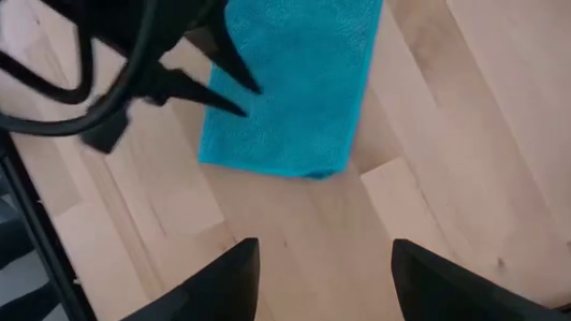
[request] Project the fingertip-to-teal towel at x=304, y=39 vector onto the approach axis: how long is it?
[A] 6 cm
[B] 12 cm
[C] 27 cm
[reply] [C]
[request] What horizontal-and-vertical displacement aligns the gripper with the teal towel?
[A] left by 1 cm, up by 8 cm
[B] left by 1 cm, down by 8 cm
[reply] [A]
